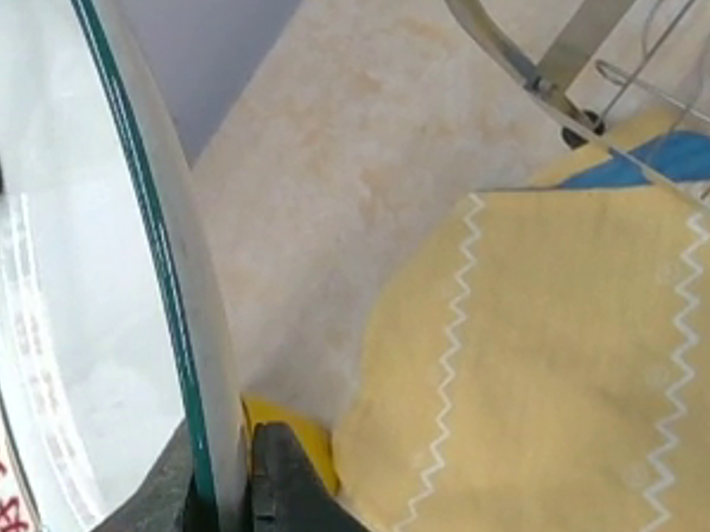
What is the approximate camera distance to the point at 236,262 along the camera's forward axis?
0.719 meters

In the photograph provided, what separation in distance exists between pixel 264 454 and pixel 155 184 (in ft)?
0.120

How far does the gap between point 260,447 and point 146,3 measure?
0.730m

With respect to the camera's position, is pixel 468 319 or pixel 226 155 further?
pixel 226 155

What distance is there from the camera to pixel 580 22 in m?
0.499

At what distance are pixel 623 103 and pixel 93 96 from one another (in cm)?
43.0

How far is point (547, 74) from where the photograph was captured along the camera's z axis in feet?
1.655

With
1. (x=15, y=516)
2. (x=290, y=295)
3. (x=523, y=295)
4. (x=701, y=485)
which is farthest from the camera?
(x=290, y=295)

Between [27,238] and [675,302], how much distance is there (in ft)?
1.107

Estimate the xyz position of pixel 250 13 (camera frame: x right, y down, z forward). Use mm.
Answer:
(-95, -228, 843)

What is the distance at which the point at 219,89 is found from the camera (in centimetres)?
85.4

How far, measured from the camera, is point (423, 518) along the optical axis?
1.680 ft

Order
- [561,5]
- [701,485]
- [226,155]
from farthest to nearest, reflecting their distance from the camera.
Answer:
[226,155]
[561,5]
[701,485]

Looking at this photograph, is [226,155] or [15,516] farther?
[226,155]

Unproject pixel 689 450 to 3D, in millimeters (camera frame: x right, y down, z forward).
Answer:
(152, 85, 438)

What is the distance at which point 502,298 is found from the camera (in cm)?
53.5

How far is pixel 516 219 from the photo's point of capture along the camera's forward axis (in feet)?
1.788

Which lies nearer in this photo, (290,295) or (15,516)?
(15,516)

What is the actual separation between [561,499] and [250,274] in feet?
1.041

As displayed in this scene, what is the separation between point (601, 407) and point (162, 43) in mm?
518

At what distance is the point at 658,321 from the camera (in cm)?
46.9

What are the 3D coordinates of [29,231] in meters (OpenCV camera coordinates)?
(-0.080, -0.008, 0.222)

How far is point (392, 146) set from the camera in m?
0.657
